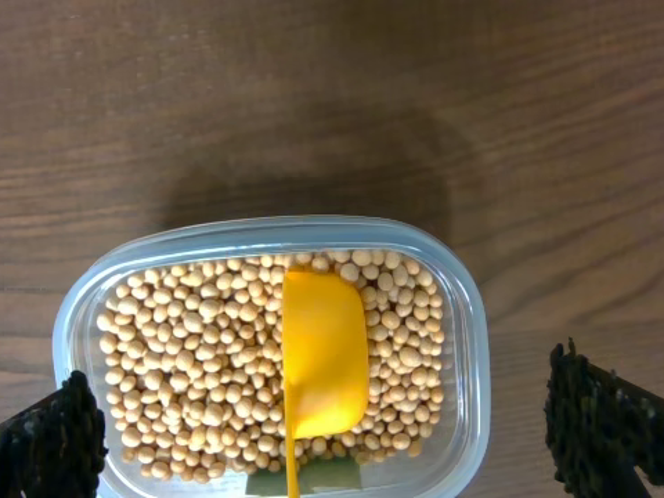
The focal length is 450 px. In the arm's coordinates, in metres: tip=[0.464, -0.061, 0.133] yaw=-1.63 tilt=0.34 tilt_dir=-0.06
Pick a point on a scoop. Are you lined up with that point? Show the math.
Scoop: pixel (324, 324)
Going straight down, the gripper lands at: (310, 325)
Offset right in the image: about 0.005 m
Offset up in the image: about 0.000 m
Image right, in the arm's axes = (cos(yaw), sin(yaw)) = (cos(-1.63), sin(-1.63)) = (-0.059, -0.998)
Image up, in the arm's axes = (-sin(yaw), cos(yaw)) = (0.998, -0.059)
Move = offset right * image right + offset up * image up = 0.005 * (-0.059, -0.998) + 0.000 * (0.998, -0.059) = (0.000, -0.005) m
Target = tip + move = (0.464, -0.061) + (0.000, -0.005) = (0.464, -0.066) m
Distance to move = sqrt(0.000^2 + (-0.005)^2) = 0.005 m
Lined up (within 0.02 m)? 0.005 < 0.02, so yes
